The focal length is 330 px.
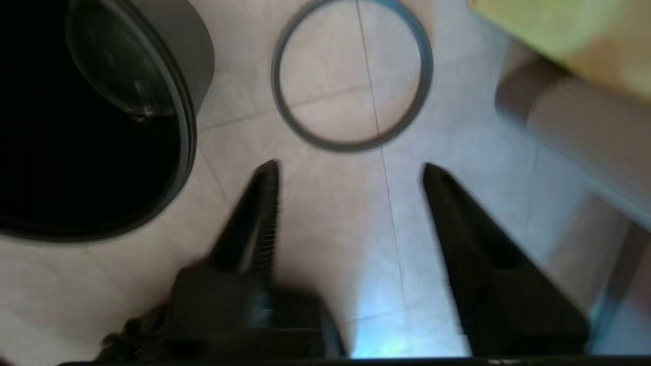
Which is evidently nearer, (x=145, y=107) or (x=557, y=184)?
(x=145, y=107)

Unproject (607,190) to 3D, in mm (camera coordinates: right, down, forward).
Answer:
(332, 8, 378)

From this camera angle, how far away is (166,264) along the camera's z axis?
694 mm

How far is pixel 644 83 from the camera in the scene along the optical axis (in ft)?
1.054

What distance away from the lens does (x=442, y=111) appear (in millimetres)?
572

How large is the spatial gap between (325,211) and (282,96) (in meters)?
0.247

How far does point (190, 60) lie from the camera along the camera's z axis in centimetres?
34.1

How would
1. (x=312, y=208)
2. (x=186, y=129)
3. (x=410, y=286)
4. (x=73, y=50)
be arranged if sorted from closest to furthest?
(x=186, y=129) → (x=73, y=50) → (x=312, y=208) → (x=410, y=286)

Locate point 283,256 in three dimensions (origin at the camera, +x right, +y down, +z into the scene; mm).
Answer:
(-94, 159, 714)

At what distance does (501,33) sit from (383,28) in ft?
0.632

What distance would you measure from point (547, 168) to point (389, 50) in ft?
1.411

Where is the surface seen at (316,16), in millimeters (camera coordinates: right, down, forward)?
(-15, -244, 470)

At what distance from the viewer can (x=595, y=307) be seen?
3.085 feet

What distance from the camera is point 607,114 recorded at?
374mm

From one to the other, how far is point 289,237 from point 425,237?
30.2 cm

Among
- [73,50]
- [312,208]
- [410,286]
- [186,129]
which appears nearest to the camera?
[186,129]

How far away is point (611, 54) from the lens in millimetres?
351

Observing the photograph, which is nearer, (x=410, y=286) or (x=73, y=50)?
(x=73, y=50)

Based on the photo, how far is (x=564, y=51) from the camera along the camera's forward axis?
0.410m

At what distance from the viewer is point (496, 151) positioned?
63.1cm

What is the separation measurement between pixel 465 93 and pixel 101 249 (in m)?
0.760

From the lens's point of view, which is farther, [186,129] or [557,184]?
[557,184]

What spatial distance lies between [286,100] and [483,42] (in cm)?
33.0
